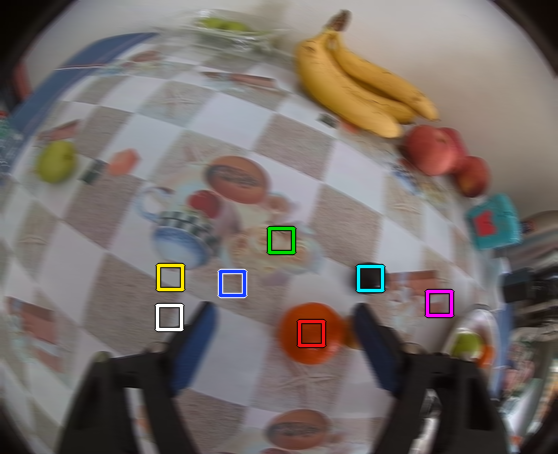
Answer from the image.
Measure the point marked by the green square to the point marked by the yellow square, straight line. 82 millimetres
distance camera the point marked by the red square 111 millimetres
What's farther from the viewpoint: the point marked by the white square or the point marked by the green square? the point marked by the green square
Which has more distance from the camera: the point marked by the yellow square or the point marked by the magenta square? the point marked by the magenta square
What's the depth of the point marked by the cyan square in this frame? 147 millimetres
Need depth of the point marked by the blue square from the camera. 138 millimetres
